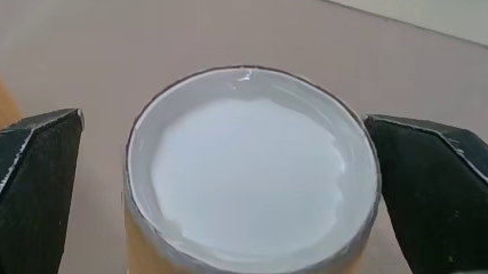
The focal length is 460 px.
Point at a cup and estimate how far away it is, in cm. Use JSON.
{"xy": [253, 177], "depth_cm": 8.5}
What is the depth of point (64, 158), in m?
0.091
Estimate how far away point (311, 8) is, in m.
0.267
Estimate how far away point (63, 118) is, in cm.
9.2
